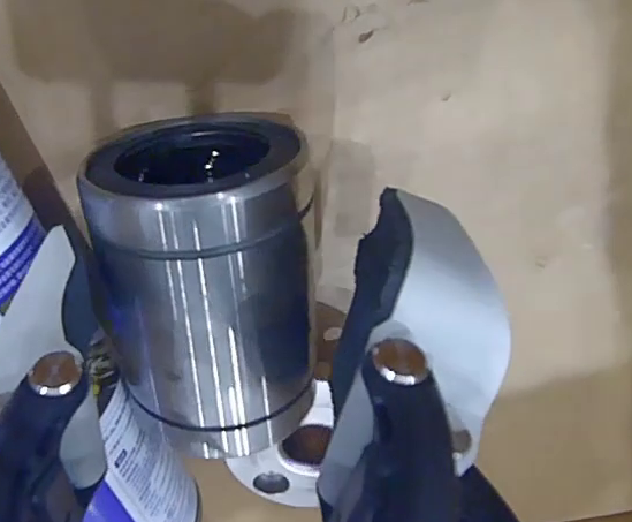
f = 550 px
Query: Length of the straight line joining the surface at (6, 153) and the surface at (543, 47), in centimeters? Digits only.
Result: 14.3
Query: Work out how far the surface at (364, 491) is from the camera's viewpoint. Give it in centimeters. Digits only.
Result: 7.5
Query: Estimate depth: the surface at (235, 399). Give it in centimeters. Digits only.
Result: 11.7
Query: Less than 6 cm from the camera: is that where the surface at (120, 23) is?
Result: Nope.
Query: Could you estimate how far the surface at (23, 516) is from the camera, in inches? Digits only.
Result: 2.6
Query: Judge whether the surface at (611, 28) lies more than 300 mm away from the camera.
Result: Nope.
